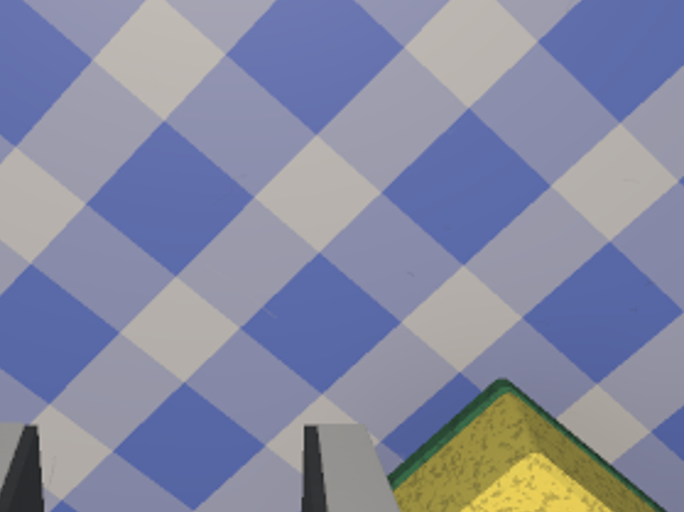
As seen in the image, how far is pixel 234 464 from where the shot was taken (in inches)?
10.54

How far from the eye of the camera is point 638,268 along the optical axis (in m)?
0.252

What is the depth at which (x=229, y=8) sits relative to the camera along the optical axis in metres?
0.213

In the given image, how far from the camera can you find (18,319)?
0.243 meters

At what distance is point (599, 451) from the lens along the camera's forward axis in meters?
0.275

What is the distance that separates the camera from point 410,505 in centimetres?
25.6

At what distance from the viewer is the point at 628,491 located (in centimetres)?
26.9
